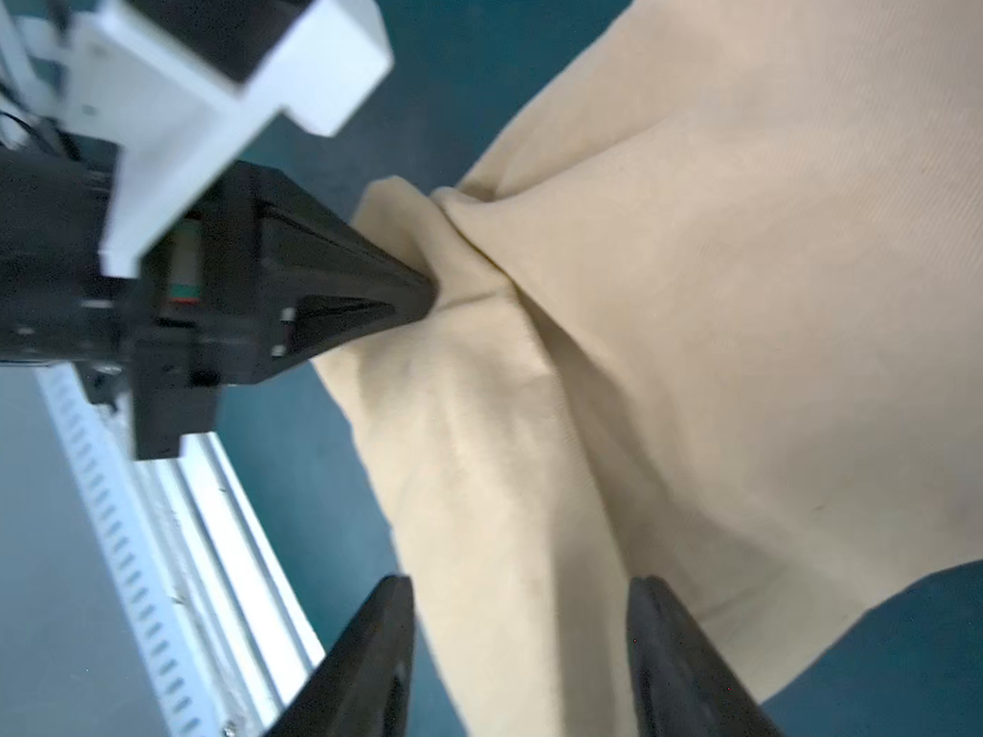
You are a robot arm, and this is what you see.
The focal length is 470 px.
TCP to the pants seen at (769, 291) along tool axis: 8.8 cm
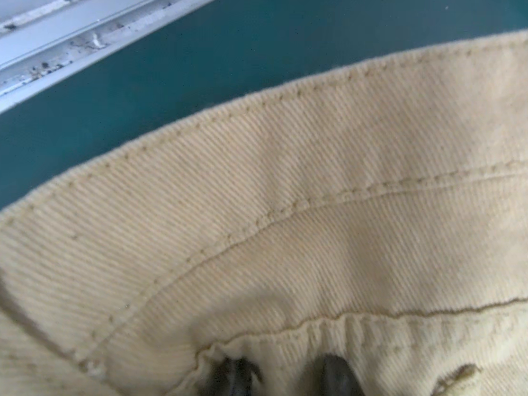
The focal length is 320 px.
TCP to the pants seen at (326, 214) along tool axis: 1.3 cm
